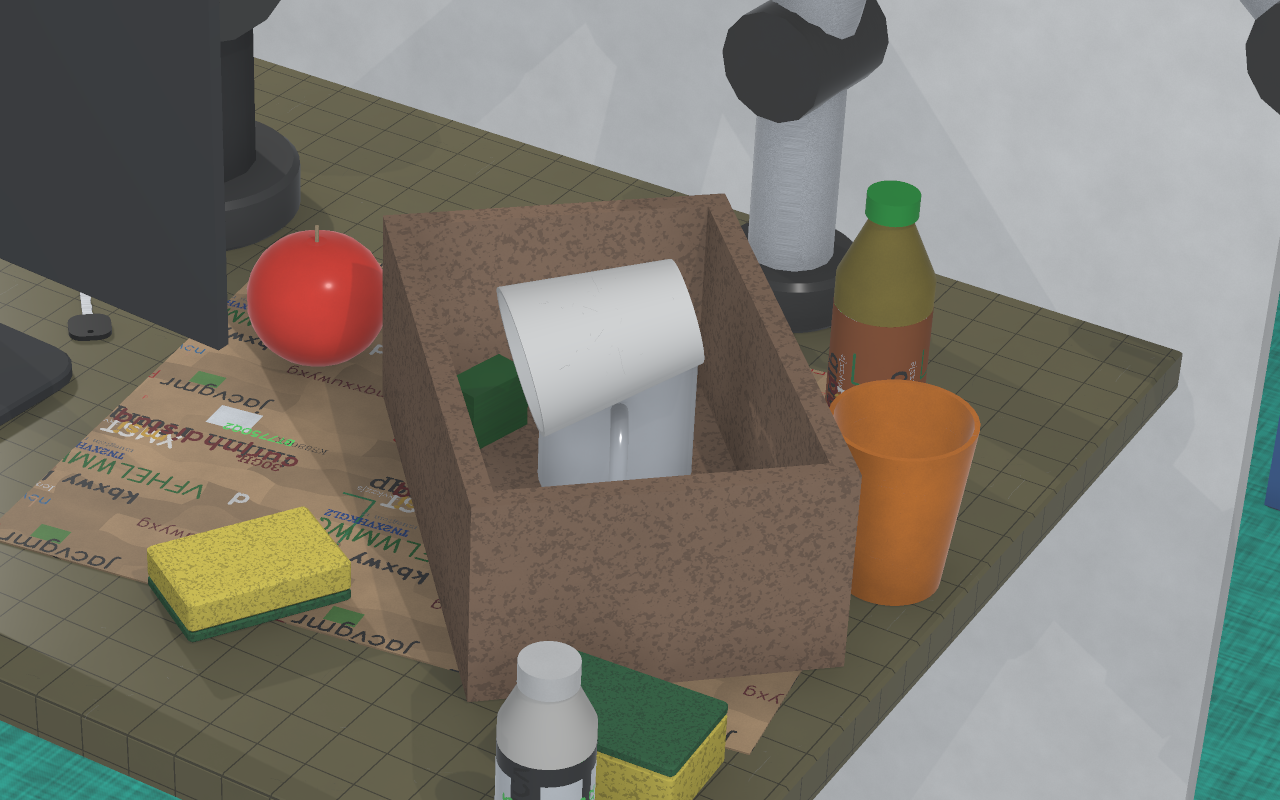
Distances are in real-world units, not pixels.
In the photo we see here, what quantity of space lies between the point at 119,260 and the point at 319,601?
20.9cm

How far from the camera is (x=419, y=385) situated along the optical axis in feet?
5.798

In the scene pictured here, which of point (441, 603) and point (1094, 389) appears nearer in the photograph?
point (441, 603)

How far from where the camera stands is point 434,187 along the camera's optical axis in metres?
2.148

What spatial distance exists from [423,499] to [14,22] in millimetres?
335

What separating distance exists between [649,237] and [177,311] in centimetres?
30.2

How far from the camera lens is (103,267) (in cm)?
174.8

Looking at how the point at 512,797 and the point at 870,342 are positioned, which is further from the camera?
the point at 870,342

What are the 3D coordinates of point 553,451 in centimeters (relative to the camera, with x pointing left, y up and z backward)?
(4.8, -2.9, -182.1)

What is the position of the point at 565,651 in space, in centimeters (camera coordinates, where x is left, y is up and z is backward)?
(3.5, -11.7, -153.2)

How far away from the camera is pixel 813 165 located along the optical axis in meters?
1.967

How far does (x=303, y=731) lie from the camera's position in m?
1.656

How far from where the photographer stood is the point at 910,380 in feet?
6.045

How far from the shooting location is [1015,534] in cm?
183.5

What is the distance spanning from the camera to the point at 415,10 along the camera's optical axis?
2374 millimetres

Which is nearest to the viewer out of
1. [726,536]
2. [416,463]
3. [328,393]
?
[726,536]

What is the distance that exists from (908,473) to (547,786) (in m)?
0.290
